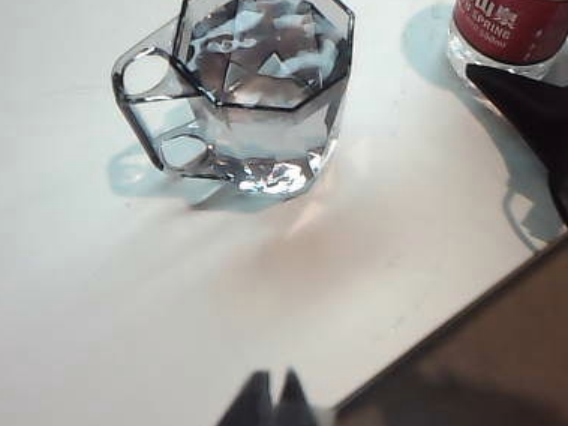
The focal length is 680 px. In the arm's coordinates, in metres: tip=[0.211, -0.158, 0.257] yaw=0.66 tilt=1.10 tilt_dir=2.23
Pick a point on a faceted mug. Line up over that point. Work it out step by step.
Faceted mug: at (261, 81)
Spot straight below the gripper: below the picture
Gap right in the picture ≈ -0.026 m
Gap up in the picture ≈ 0.167 m
Picture right, in the arm's axes = (cos(yaw), sin(yaw)) = (cos(0.66), sin(0.66)) = (0.790, 0.613)
Picture up, in the arm's axes = (-sin(yaw), cos(yaw)) = (-0.613, 0.790)
Move = gap right × picture right + gap up × picture up = -0.026 × (0.790, 0.613) + 0.167 × (-0.613, 0.790) = (-0.123, 0.116) m
Target = tip + move = (0.211, -0.158) + (-0.123, 0.116) = (0.088, -0.042) m
Distance to move = √((-0.123)² + 0.116²) = 0.169 m
Lined up before the move (within 0.02 m)? 0.169 ≥ 0.02, so no
